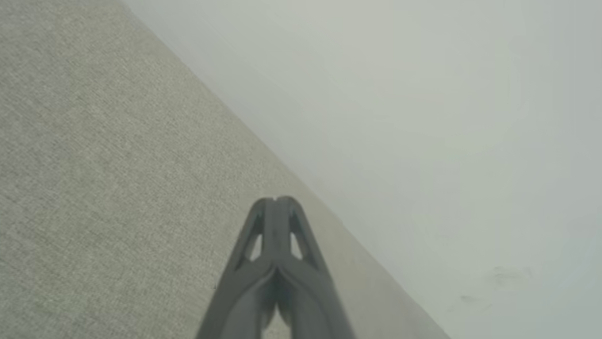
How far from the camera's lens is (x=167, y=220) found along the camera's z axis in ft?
0.811

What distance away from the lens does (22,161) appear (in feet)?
0.626

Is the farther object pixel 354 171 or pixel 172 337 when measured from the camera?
pixel 354 171

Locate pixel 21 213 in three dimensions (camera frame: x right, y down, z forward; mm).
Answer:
(-130, 21, 176)

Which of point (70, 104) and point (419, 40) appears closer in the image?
point (70, 104)

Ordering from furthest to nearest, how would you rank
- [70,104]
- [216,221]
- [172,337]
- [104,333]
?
[216,221] > [70,104] > [172,337] > [104,333]

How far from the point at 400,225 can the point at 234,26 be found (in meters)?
0.478

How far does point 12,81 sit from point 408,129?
1.877 feet

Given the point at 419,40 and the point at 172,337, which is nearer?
the point at 172,337

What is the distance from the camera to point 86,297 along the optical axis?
0.589ft

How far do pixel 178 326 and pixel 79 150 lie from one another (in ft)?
0.380

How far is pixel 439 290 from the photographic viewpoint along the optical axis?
2.855 feet

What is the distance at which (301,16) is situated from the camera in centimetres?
58.3

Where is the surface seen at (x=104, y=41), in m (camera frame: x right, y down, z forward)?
(-0.155, -0.101, 0.306)

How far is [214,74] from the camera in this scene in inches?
24.86

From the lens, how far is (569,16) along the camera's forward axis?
57.4 centimetres

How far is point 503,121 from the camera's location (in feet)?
2.166

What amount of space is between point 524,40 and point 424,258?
0.449 m

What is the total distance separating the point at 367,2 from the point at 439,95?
0.188m

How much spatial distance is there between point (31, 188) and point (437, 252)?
0.766 m

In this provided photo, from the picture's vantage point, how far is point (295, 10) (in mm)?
580

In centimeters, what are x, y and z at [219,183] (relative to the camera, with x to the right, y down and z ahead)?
(-6.6, 1.1, 31.6)

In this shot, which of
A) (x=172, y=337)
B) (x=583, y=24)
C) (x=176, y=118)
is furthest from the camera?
(x=583, y=24)
